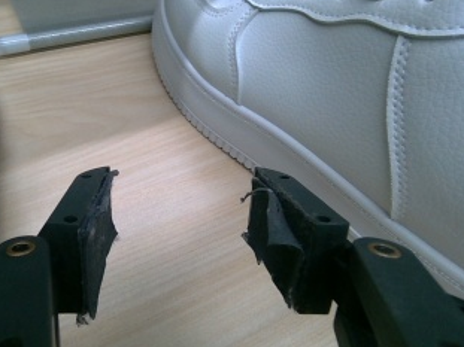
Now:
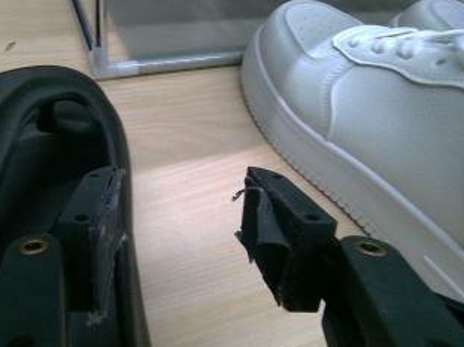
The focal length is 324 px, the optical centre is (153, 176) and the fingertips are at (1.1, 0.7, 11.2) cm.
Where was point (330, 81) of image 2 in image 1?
[234, 33]
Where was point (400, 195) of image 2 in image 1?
[317, 159]
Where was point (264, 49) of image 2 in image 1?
[169, 7]
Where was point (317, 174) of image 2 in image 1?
[233, 145]
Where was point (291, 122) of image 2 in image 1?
[200, 87]
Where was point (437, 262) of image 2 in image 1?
[361, 231]
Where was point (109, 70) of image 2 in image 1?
out of view
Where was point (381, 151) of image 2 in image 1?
[293, 109]
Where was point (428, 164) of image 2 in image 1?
[342, 118]
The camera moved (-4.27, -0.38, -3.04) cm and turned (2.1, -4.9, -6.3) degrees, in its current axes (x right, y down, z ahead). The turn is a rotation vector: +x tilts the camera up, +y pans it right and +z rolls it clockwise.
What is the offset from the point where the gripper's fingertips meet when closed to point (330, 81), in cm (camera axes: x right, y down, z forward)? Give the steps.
Match in image 1: (234, 33)
Lens distortion: small
Without the rotation = (234, 33) rotated by (-2.1, 4.9, 6.3) degrees = (278, 55)
Parallax in x = 278 - 330 = -52 px
Pixels from centre = 278 - 153 = 125 px
Depth = (focal length * move right - pixels from centre * move ahead) / parallax = (324 * (-4.27) - 125 * (-3.04)) / (-52) = (-1383.48 - (-380)) / (-52) = -1003.48 / (-52) = 19.3 cm
Right of the camera = (x - centre x) * depth / focal length = (330 - 153) * 19.3 / 324 = 10.5 cm
Down from the camera = (y - centre y) * depth / focal length = (81 - 176) * 19.3 / 324 = -5.7 cm
Offset = (right, down, depth) - fingertips = (10.5, -5.7, 19.3) - (1.1, 0.7, 11.2) = (9.4, -6.4, 8.1) cm
Is that point where the fingertips would close? no
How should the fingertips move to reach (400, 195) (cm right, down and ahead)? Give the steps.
Match in image 1: (317, 159)
Lens distortion: small
Without the rotation = (317, 159) rotated by (-2.1, 4.9, 6.3) degrees = (354, 191)
Parallax in x = 354 - 400 = -46 px
Pixels from centre = 354 - 153 = 201 px
Depth = (focal length * move right - pixels from centre * move ahead) / parallax = (324 * (-4.27) - 201 * (-3.04)) / (-46) = (-1383.48 - (-611.04)) / (-46) = -772.44 / (-46) = 16.8 cm
Right of the camera ~ 13.0 cm
Down from the camera ~ 1.0 cm
Offset = (right, down, depth) - fingertips = (13.0, 1.0, 16.8) - (1.1, 0.7, 11.2) = (11.9, 0.3, 5.6) cm
Is that point where the fingertips would close? no
